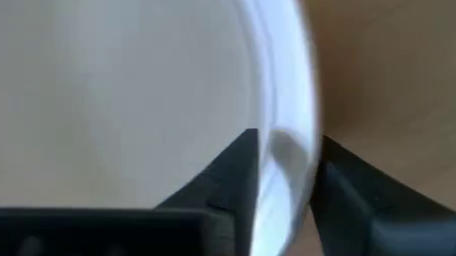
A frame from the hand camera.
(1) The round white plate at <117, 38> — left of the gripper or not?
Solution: yes
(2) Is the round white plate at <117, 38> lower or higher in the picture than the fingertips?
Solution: higher
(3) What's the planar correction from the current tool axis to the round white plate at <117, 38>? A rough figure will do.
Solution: 6 centimeters to the left, 3 centimeters up
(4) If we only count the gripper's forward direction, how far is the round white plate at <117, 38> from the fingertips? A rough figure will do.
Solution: 3 centimeters
